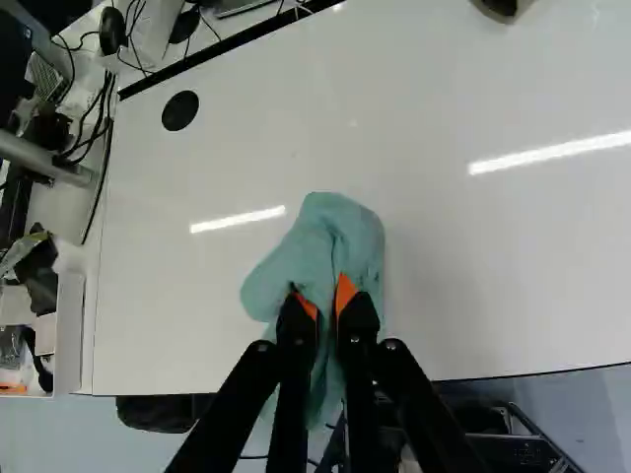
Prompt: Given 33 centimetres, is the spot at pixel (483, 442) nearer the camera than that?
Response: no

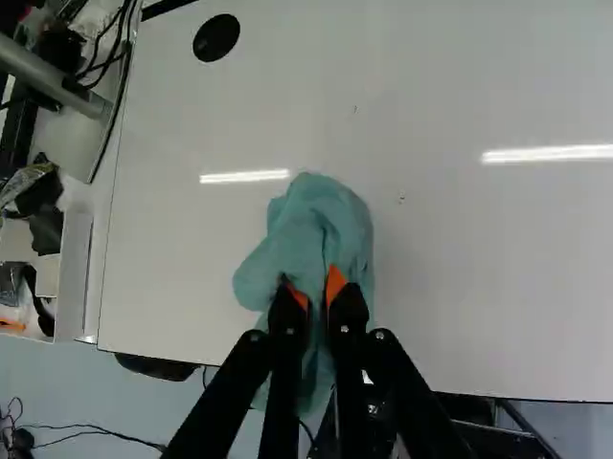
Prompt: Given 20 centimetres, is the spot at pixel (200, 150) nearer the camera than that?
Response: no

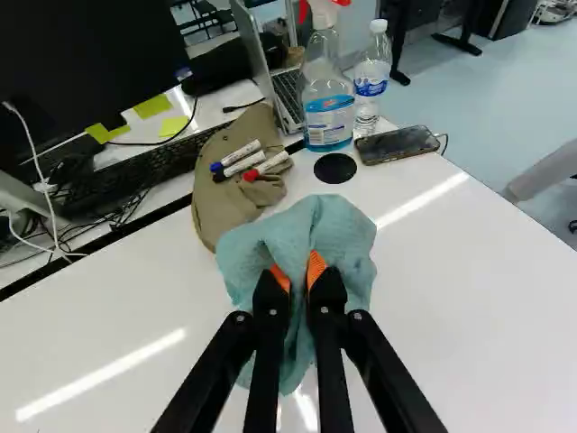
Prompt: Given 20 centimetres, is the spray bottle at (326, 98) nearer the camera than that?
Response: no

